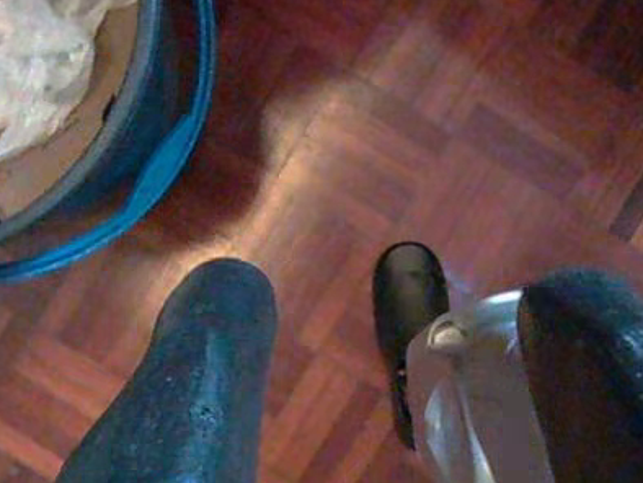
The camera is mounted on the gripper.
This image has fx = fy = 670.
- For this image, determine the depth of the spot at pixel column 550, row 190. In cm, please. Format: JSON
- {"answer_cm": 63.2}
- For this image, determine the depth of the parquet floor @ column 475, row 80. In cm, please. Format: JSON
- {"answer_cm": 63.7}
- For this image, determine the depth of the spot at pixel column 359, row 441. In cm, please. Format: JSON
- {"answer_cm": 62.9}
